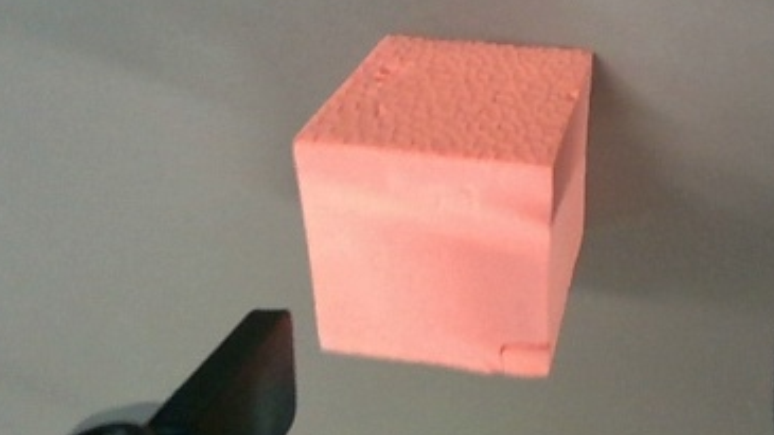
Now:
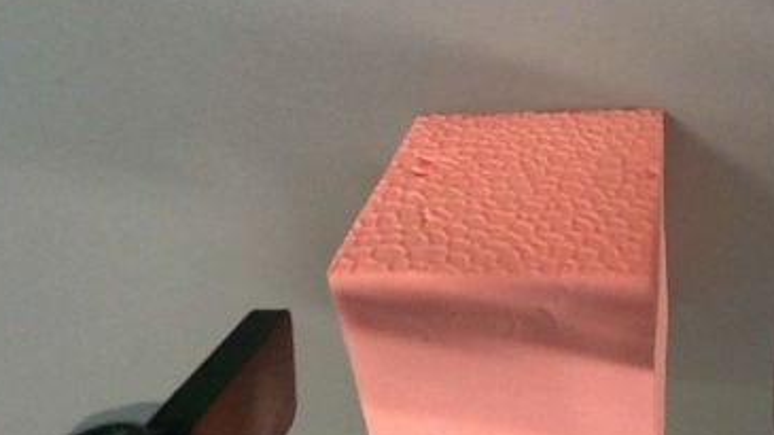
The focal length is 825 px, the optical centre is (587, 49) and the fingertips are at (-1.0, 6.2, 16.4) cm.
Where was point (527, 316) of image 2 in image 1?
[450, 194]
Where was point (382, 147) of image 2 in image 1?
[352, 56]
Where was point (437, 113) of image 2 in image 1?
[403, 34]
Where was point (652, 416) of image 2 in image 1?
[546, 292]
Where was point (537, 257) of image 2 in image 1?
[464, 147]
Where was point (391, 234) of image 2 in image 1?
[349, 118]
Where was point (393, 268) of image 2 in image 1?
[347, 142]
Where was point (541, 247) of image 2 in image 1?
[469, 140]
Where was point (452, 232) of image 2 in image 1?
[399, 122]
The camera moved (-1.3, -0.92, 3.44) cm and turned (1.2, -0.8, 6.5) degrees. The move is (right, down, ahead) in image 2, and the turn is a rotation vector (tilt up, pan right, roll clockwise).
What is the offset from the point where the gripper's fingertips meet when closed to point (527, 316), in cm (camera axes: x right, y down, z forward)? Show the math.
In image 1: (450, 194)
Lens distortion: small
Without the rotation = (450, 194) rotated by (-1.2, 0.8, -6.5) degrees = (480, 226)
Shift in y = 226 − 316 = -90 px
Pixels from centre = 226 − 49 = 177 px
Depth = (focal length × move down − pixels from centre × move ahead) / shift = (825 × (-0.92) − 177 × 3.44) / (-90) = (-759 − 608.88) / (-90) = -1367.88 / (-90) = 15.2 cm
Right of the camera = (x − centre x) × depth / focal length = (527 − 587) × 15.2 / 825 = -1.1 cm
Down from the camera = (y − centre y) × depth / focal length = (316 − 49) × 15.2 / 825 = 4.9 cm
Offset = (right, down, depth) − fingertips = (-1.1, 4.9, 15.2) − (-1.0, 6.2, 16.4) = (-0.1, -1.3, -1.2) cm
If I closed now, would that point be between the fingertips? maybe
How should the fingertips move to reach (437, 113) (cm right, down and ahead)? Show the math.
In image 1: (403, 34)
Lens distortion: small
Without the rotation = (403, 34) rotated by (-1.2, 0.8, -6.5) degrees = (415, 71)
Shift in y = 71 − 113 = -42 px
Pixels from centre = 71 − 49 = 22 px
Depth = (focal length × move down − pixels from centre × move ahead) / shift = (825 × (-0.92) − 22 × 3.44) / (-42) = (-759 − 75.68) / (-42) = -834.68 / (-42) = 19.9 cm
Right of the camera = (x − centre x) × depth / focal length = (437 − 587) × 19.9 / 825 = -3.6 cm
Down from the camera = (y − centre y) × depth / focal length = (113 − 49) × 19.9 / 825 = 1.5 cm
Offset = (right, down, depth) − fingertips = (-3.6, 1.5, 19.9) − (-1.0, 6.2, 16.4) = (-2.6, -4.7, 3.5) cm
If I closed now, would that point be between the fingertips? no
